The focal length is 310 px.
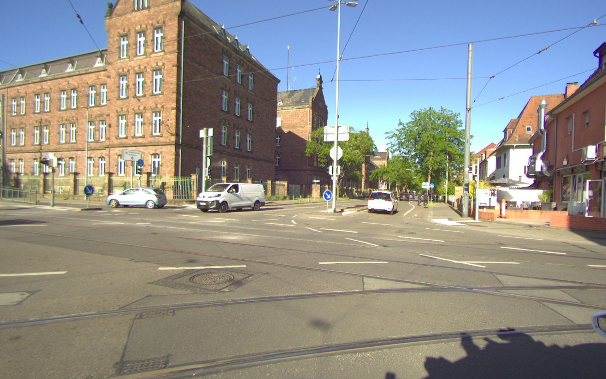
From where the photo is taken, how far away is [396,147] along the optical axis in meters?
54.8

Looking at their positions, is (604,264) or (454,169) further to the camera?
(454,169)

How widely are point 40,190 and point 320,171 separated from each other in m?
46.2

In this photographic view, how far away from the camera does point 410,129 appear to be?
53.1 meters

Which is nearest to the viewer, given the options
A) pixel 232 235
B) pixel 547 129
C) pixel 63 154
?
pixel 232 235

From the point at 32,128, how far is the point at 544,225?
52122 mm

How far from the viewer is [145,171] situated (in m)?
27.1

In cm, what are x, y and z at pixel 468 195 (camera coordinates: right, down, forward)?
(1211, 24, 2303)

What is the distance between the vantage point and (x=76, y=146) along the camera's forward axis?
35.5 metres

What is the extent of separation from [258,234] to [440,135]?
148 ft

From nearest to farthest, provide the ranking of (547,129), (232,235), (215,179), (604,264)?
1. (604,264)
2. (232,235)
3. (547,129)
4. (215,179)

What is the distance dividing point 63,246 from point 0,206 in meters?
17.7

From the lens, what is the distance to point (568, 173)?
21.0m

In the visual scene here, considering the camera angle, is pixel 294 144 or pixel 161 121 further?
pixel 294 144

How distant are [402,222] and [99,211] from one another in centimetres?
1651

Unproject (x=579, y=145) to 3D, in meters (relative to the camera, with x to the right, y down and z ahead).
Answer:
(15.66, -2.53, 17.78)

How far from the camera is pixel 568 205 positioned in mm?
20763

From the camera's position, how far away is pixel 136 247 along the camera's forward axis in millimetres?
7528

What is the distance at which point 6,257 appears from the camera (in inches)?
242

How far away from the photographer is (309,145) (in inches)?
2225

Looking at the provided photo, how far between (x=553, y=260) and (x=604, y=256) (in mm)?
1805

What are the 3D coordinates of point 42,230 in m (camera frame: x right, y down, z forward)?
(-8.43, 1.19, 9.95)

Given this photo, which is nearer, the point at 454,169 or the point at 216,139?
the point at 216,139
